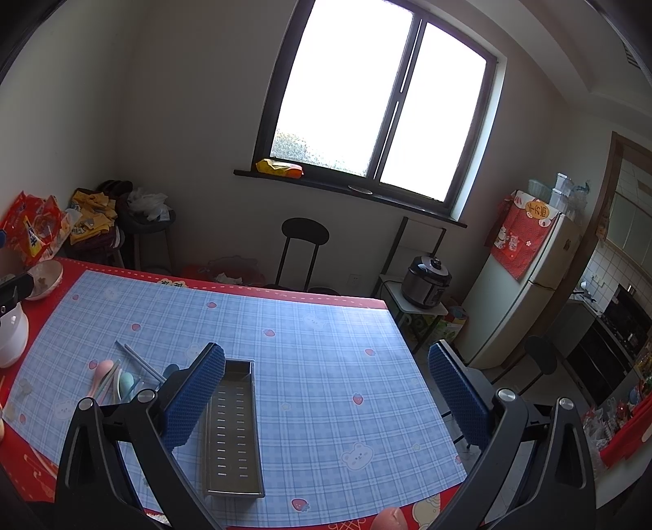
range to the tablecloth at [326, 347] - 629mm.
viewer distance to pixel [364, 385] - 547mm.
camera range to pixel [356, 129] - 1314mm.
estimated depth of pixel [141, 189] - 1006mm.
